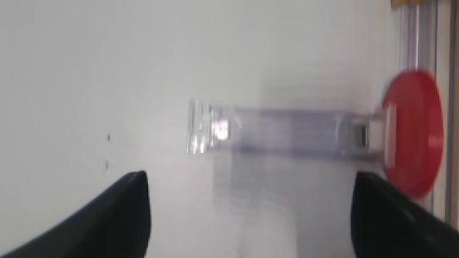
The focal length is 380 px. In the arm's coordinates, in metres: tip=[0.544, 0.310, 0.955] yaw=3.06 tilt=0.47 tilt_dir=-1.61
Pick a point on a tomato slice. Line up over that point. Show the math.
Tomato slice: pixel (413, 133)
Going straight down, the gripper lands at: (251, 156)
Offset right in the picture ≈ 0.099 m
Offset up in the picture ≈ 0.017 m
Picture right, in the arm's axes = (cos(yaw), sin(yaw)) = (cos(3.06), sin(3.06)) = (-0.997, 0.082)
Picture up, in the arm's axes = (-sin(yaw), cos(yaw)) = (-0.082, -0.997)
Move = offset right × picture right + offset up × picture up = 0.099 × (-0.997, 0.082) + 0.017 × (-0.082, -0.997) = (-0.100, -0.009) m
New position = tip + move = (0.544, 0.310) + (-0.100, -0.009) = (0.444, 0.301) m
Distance to move = √((-0.100)² + (-0.009)²) = 0.100 m
Lined up before the move (within 0.02 m)? 0.100 ≥ 0.02, so no
